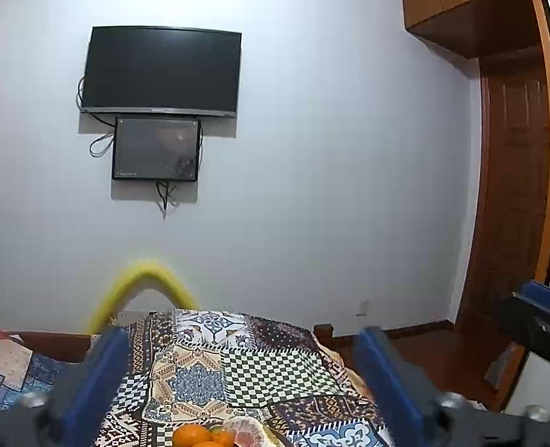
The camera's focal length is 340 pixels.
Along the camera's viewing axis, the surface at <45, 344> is 86.6 cm out.
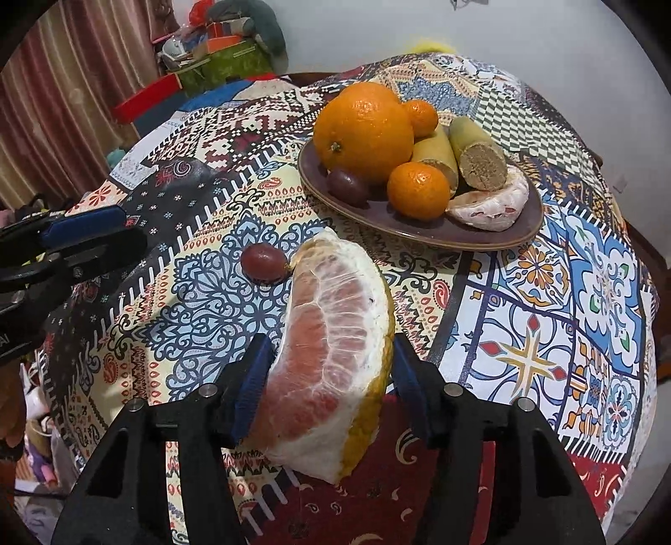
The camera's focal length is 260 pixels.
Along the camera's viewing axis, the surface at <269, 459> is 8.5 cm out.
